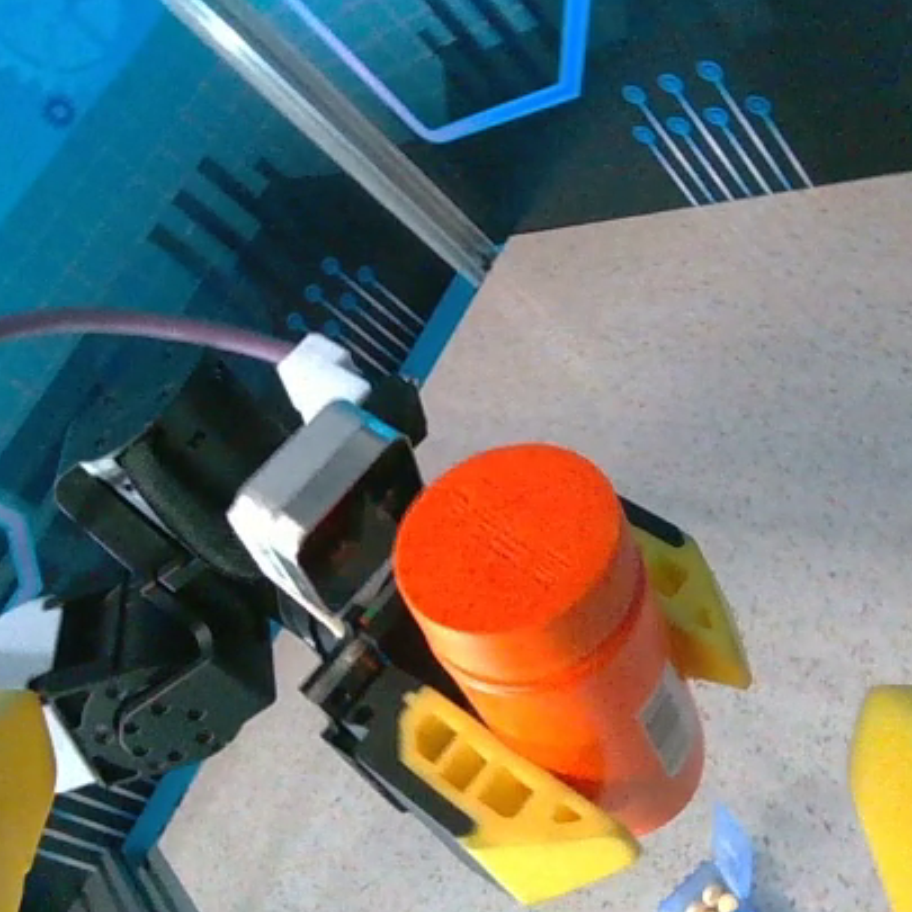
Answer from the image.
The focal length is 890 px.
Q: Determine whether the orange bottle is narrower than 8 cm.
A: yes
